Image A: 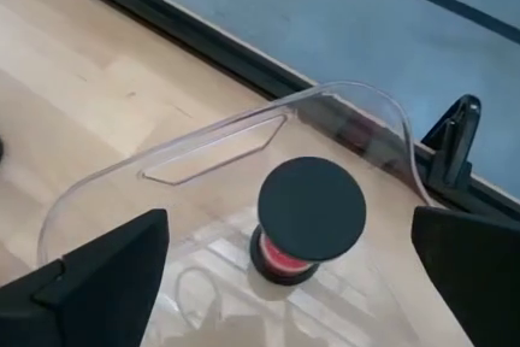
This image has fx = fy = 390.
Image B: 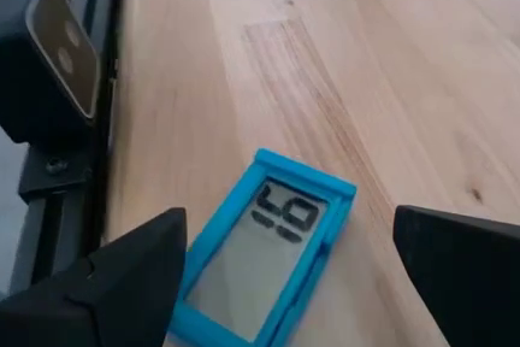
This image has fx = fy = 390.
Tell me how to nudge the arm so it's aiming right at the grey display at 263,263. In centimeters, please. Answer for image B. The in-plane displacement between the gripper axis and the grey display at 263,263 amounts to 0.9 cm left and 1.0 cm down.
